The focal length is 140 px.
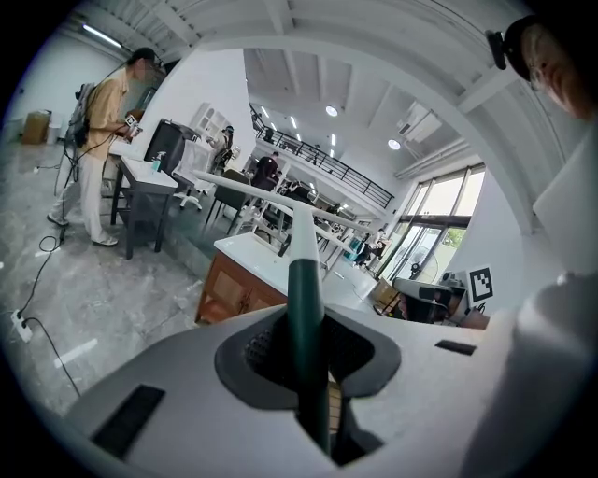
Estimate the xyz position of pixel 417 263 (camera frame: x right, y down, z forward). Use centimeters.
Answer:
(201.4, 47.2, 202.5)

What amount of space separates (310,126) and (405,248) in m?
6.716

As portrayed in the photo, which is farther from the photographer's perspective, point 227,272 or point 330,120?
point 330,120

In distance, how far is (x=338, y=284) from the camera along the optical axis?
2.562 metres

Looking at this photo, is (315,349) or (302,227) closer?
(315,349)

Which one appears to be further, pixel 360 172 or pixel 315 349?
pixel 360 172

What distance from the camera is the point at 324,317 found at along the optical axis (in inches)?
3.19

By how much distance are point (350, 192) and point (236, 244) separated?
20.301 feet

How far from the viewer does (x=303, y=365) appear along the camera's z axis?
0.067 m

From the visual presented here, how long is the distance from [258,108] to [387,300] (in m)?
9.522

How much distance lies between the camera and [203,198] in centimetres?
238.4

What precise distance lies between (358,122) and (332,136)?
1367 millimetres

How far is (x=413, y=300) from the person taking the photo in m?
0.210

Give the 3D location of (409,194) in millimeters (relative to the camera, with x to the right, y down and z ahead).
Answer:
(4476, -1739, 4857)

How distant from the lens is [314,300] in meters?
0.081

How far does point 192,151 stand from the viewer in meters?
1.394

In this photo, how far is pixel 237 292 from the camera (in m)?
0.728
